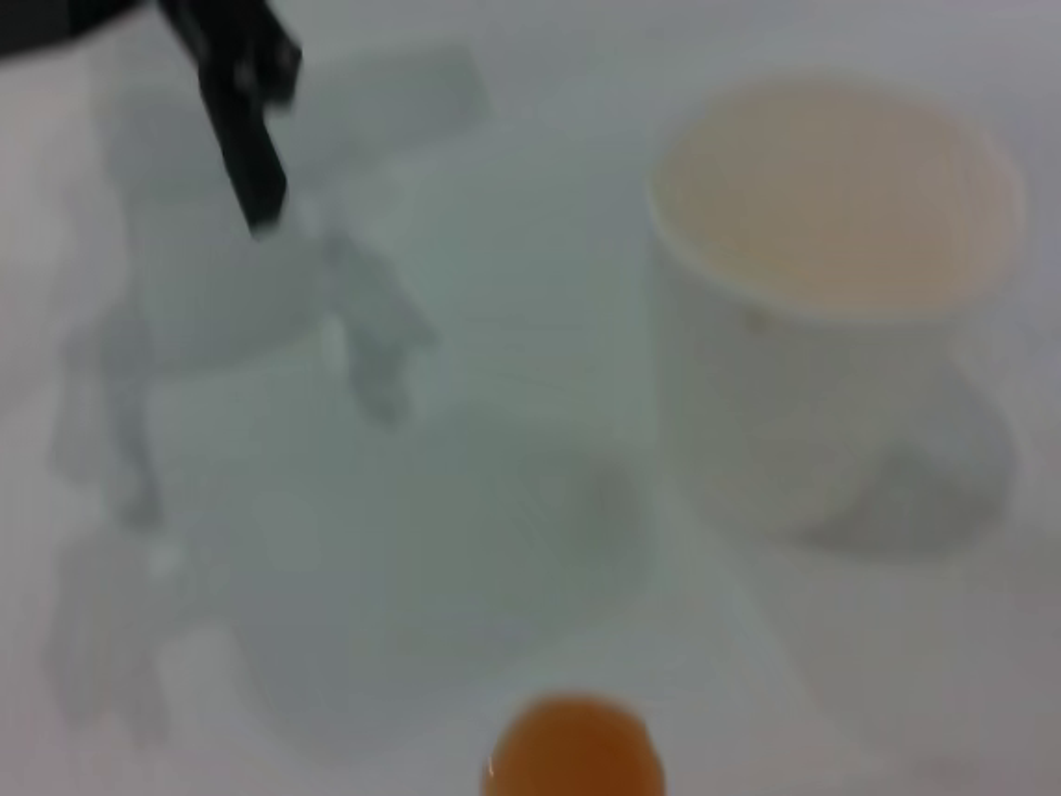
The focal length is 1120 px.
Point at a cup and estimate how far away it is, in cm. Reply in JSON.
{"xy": [791, 388], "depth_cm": 23.7}
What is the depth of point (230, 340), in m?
0.329
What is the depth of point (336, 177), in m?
0.373
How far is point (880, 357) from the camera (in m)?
0.227
